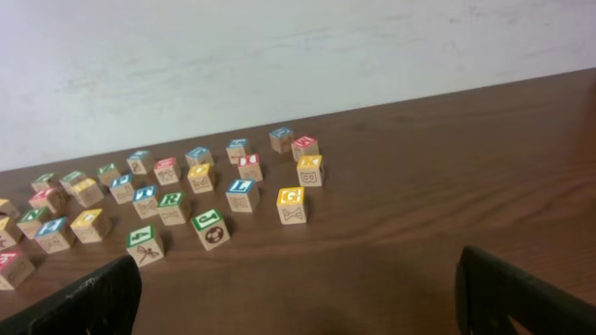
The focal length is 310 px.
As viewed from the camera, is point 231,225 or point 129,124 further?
point 129,124

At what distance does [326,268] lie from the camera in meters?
0.299

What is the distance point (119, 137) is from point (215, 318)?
0.500 meters

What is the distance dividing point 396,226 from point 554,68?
514 mm

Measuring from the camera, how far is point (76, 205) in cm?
48.5

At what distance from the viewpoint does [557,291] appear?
6.6 centimetres

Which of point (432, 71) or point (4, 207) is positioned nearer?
point (4, 207)

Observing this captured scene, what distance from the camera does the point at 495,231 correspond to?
0.301 metres

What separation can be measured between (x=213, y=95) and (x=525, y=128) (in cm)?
50.8

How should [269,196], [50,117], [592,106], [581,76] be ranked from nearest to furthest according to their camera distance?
[269,196] → [592,106] → [581,76] → [50,117]

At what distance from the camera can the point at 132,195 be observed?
0.461 m

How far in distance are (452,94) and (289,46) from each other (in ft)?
1.035

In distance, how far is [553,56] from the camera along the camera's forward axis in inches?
22.56

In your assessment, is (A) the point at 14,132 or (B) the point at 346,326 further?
(A) the point at 14,132

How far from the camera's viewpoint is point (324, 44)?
55.3 centimetres

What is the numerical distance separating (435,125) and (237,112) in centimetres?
35.7

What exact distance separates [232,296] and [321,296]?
83 millimetres

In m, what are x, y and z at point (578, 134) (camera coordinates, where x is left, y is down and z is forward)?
(-0.361, -0.042, 0.408)

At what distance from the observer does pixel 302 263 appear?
309mm

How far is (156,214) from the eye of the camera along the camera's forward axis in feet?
1.385

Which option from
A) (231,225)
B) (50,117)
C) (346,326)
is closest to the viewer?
(346,326)

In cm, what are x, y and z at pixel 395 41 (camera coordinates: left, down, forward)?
(-17.2, -22.3, 55.2)

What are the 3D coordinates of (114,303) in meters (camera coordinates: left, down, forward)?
(0.047, 0.035, 0.078)
